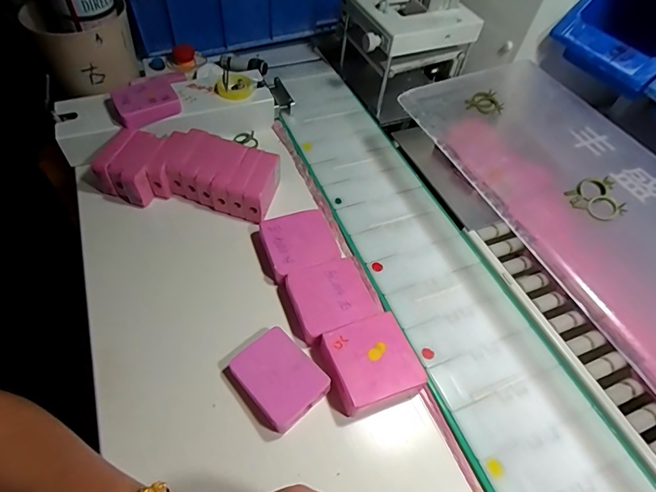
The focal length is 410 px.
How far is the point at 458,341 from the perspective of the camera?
37.0cm

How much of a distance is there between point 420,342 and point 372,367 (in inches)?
2.39

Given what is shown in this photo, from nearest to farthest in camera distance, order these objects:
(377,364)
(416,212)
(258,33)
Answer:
(377,364), (416,212), (258,33)

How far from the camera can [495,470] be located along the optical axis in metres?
0.312

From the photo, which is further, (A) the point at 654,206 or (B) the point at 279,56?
(B) the point at 279,56

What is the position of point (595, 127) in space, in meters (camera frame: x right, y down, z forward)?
(0.258, -0.115, 0.414)

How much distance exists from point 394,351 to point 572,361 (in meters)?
0.167

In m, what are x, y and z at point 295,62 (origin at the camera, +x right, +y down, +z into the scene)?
(-0.054, -0.294, 0.648)

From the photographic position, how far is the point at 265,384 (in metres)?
0.324

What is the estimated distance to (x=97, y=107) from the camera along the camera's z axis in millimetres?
455

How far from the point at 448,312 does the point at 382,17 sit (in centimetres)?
37.3

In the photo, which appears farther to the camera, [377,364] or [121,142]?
[121,142]

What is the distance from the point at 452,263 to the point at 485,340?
83mm

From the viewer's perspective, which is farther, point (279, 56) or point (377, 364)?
point (279, 56)

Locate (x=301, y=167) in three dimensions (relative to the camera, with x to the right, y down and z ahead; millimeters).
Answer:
(-34, -96, 496)

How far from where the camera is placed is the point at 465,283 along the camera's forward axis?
0.409 metres

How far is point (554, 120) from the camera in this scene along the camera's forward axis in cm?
41.5

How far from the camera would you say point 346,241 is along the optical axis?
17.07 inches

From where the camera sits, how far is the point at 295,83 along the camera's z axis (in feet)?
1.934

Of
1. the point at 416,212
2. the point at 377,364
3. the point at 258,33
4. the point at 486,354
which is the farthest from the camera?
the point at 258,33

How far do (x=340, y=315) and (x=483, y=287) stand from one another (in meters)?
0.150

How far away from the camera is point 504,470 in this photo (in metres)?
0.312

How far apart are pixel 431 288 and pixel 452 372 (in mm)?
82
